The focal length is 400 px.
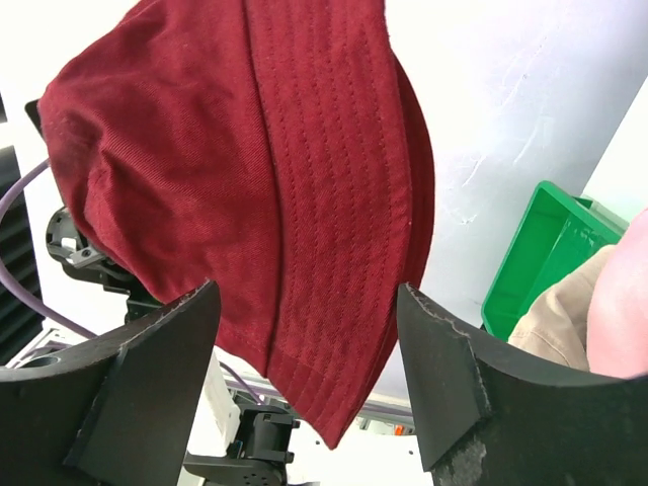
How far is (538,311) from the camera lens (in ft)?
1.133

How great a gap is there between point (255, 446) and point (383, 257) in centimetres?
44.5

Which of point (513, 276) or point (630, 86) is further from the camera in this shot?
point (513, 276)

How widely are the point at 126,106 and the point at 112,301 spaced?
0.843 metres

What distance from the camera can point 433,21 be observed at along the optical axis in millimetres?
529

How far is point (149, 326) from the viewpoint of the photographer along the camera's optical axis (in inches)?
3.88

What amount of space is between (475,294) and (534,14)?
0.454m

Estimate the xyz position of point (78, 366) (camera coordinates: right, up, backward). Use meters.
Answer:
(-0.045, -0.021, -0.071)

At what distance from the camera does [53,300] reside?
0.903 meters

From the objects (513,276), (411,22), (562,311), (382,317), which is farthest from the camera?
(513,276)

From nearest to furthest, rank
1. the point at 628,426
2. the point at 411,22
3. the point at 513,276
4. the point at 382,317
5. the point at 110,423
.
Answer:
1. the point at 628,426
2. the point at 110,423
3. the point at 382,317
4. the point at 411,22
5. the point at 513,276

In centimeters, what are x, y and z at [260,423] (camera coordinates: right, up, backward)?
(-8.5, -23.4, -52.8)

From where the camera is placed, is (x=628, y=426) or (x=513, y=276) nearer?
(x=628, y=426)

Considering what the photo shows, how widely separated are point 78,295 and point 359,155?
3.092 feet

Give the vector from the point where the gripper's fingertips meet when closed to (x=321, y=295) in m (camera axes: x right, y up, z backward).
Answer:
(0.005, -0.002, -0.012)

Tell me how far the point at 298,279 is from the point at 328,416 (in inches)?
2.60

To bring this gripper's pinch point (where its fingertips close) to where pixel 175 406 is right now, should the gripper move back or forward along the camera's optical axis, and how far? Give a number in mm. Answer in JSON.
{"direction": "back", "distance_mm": 44}

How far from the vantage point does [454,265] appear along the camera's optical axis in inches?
28.28

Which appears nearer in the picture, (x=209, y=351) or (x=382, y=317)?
(x=209, y=351)

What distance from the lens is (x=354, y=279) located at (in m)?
0.156

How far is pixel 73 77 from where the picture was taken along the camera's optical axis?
154 millimetres

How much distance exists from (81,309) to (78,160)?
88.8 centimetres

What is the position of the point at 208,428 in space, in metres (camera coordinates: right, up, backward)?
(-0.141, -0.218, -0.479)

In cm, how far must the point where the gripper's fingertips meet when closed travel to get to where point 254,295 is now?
3.4

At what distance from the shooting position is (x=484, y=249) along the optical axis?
0.694m

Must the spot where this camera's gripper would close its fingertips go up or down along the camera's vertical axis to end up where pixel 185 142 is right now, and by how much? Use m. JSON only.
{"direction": "up", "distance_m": 0.058}

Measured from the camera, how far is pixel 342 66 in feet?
0.442
